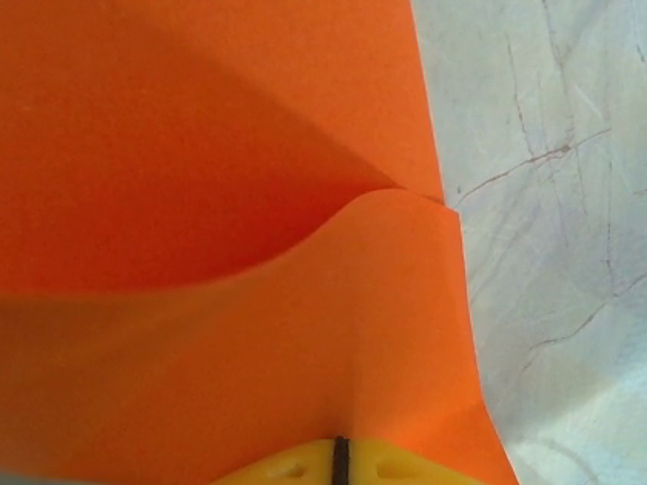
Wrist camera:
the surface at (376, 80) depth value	2.7 inches.
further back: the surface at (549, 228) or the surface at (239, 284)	The surface at (549, 228).
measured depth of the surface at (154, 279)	2.4 inches.
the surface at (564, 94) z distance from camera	3.8 inches.
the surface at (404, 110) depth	2.9 inches.
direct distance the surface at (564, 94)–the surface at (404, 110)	1.5 inches.
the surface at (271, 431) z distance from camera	3.2 inches.
